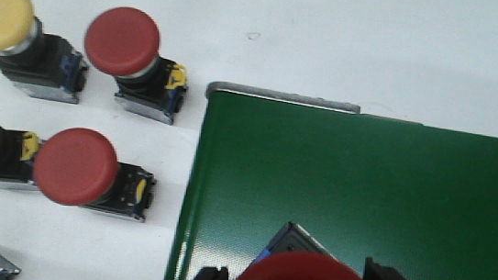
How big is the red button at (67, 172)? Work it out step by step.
Actual size ≈ 3.8 cm
Opposite edges: (41, 190), (110, 144)
Size in the image = √((110 - 41)² + (190 - 144)²) = 83 px
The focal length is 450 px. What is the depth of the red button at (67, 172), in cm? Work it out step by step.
Distance from the camera = focal length · actual size / size in the image = 450 · 3.8 / 83 = 20.6 cm
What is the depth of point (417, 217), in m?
0.219
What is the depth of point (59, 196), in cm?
21.0
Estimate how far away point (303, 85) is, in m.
0.307
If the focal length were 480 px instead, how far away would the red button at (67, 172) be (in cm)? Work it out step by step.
Distance from the camera = focal length · actual size / size in the image = 480 · 3.8 / 83 = 22.0 cm
